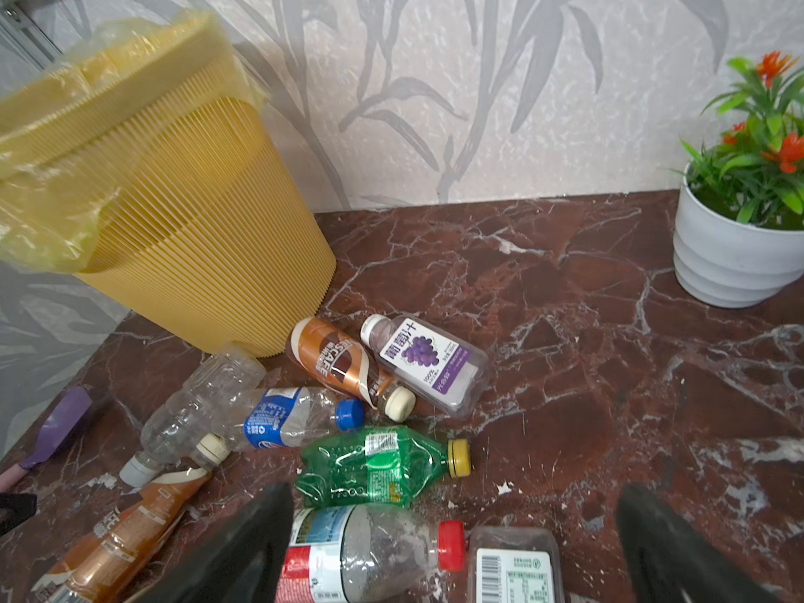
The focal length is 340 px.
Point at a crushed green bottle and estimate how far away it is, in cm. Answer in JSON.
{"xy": [382, 465], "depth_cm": 31.2}
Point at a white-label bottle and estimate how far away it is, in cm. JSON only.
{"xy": [513, 569], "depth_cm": 24.1}
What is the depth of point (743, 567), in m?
0.243
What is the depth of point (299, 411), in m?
0.371
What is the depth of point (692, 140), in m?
0.447
